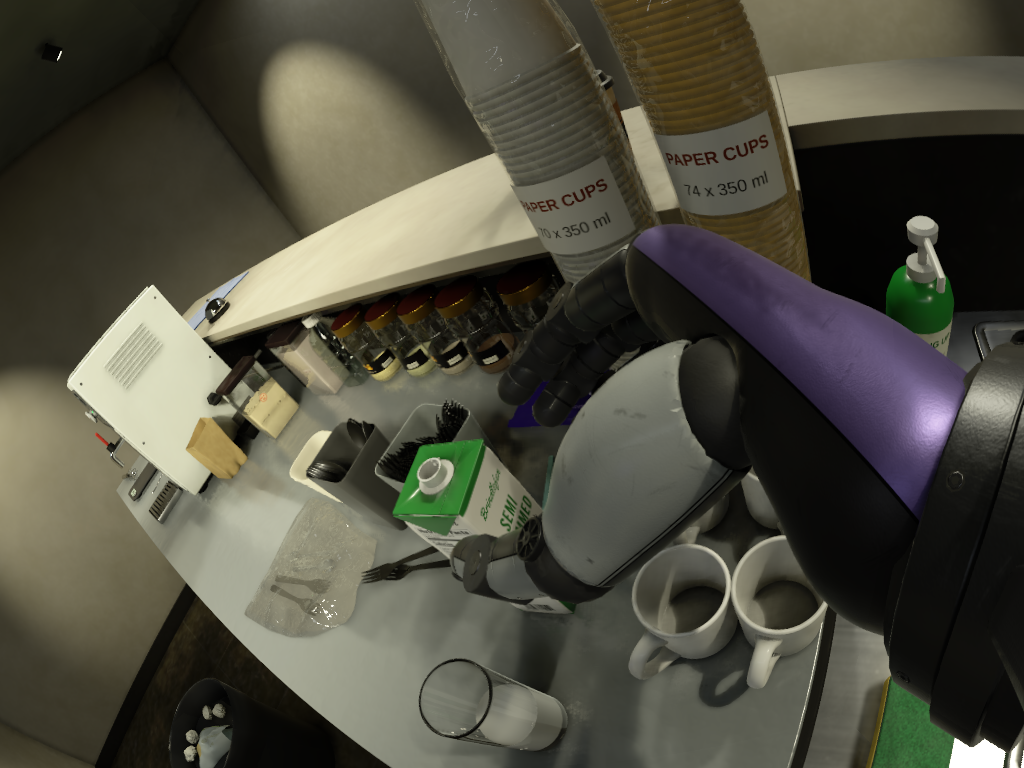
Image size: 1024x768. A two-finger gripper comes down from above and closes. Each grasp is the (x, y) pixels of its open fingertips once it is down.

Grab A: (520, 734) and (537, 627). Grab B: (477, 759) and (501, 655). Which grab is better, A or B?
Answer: B

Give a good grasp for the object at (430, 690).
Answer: [[457, 752], [492, 656]]

